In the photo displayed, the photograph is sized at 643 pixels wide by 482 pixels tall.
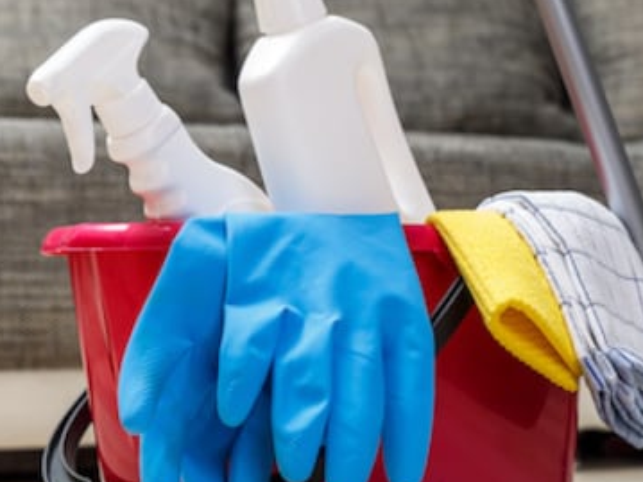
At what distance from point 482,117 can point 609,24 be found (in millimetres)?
310

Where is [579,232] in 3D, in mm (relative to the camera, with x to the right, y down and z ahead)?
(140, -5, 972)

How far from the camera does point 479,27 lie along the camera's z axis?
2716 mm

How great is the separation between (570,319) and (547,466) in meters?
0.12

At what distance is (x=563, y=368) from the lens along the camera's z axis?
3.14 ft

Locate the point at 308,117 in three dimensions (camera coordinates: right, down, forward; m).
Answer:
(-0.01, -0.07, 0.96)

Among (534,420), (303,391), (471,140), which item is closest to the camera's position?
(303,391)

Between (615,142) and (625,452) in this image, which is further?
(625,452)

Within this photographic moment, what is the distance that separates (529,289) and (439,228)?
6cm

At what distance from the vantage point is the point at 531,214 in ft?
3.17

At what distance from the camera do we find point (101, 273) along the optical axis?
980mm

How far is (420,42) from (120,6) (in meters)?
0.45

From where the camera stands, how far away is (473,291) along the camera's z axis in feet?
3.03

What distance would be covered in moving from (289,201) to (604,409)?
202mm

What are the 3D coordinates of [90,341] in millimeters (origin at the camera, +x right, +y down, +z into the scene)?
(-130, 56, 1015)

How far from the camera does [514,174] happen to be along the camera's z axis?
2.36 meters

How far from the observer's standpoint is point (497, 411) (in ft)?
3.22

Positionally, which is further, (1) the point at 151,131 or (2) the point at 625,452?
(2) the point at 625,452

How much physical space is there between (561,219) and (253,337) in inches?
8.0

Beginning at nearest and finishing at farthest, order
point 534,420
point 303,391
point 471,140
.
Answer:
1. point 303,391
2. point 534,420
3. point 471,140

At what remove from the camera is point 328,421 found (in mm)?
857

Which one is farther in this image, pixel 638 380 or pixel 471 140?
pixel 471 140

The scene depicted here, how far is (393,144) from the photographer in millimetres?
1044
